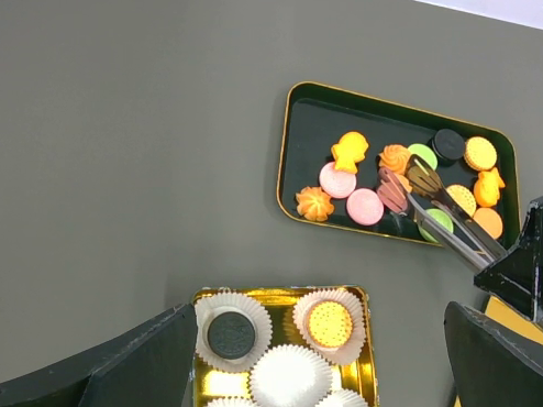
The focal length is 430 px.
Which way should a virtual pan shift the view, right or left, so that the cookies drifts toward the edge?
left

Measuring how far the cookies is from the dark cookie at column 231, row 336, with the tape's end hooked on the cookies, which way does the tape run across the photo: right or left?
left

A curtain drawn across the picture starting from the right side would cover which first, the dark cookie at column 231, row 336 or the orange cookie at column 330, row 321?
the orange cookie

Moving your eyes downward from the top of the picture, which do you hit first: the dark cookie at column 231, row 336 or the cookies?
the cookies

